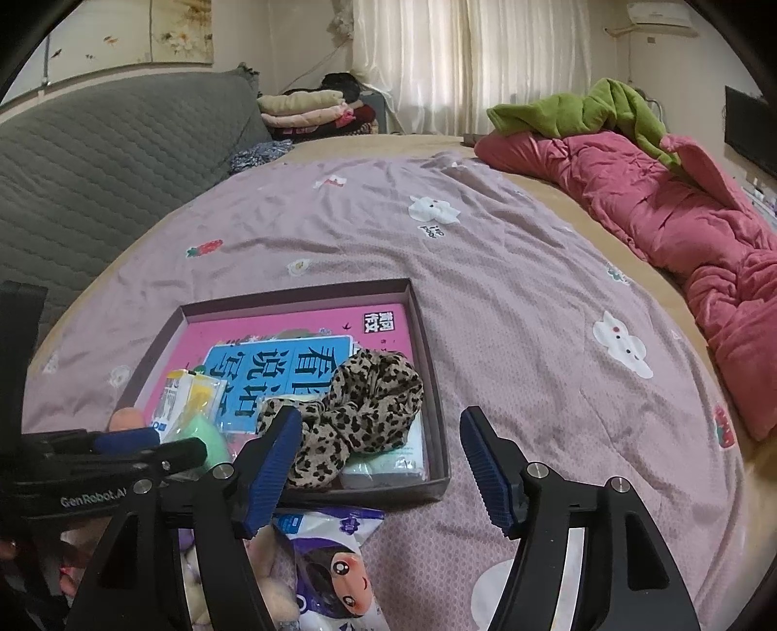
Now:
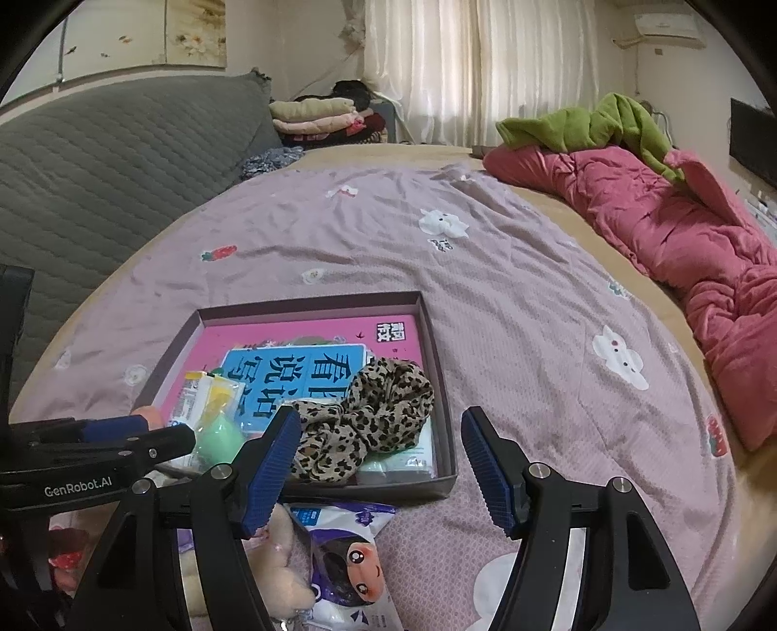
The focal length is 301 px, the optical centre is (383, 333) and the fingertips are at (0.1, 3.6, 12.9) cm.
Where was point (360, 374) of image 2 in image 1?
[342, 368]
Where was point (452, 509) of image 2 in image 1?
[446, 513]
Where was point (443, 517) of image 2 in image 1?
[436, 522]
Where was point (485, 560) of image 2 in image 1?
[483, 567]
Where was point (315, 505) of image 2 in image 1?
[297, 510]
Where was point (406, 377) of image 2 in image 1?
[391, 370]
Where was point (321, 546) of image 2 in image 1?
[304, 556]
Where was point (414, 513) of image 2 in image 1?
[406, 518]
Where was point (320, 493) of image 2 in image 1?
[303, 498]
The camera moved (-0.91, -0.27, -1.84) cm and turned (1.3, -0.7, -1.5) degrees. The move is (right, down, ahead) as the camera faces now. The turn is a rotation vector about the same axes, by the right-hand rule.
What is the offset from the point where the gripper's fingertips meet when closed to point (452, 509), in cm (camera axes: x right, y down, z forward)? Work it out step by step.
Match in image 1: (446, 513)
Lens distortion: too large to triangulate
Estimated depth ≈ 18.5 cm
Right of the camera ≈ 5.0 cm
Down from the camera ≈ 12.7 cm
Offset = (right, down, depth) - fingertips = (5.0, 12.7, 18.5) - (0.1, 3.6, 12.9) = (4.9, 9.1, 5.6) cm
Would closing now pinch that exact spot? no
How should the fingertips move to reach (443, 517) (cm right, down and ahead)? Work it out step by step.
Match in image 1: (436, 522)
Lens distortion: significant, but it mostly cancels in the depth
Without the rotation = (436, 522) rotated by (-1.3, 0.7, 1.5) degrees = (435, 533)
Parallax in y = 533 - 517 = 16 px
Pixels from centre = 533 - 333 = 200 px
Depth = (focal length × move down - pixels from centre × move ahead) / parallax = (301 × (-0.27) - 200 × (-1.84)) / 16 = (-81.27 - (-368)) / 16 = 286.73 / 16 = 17.9 cm
Right of the camera ≈ 4.2 cm
Down from the camera ≈ 12.9 cm
Offset = (right, down, depth) - fingertips = (4.2, 12.9, 17.9) - (0.1, 3.6, 12.9) = (4.1, 9.3, 5.0) cm
Would closing now pinch that exact spot? no
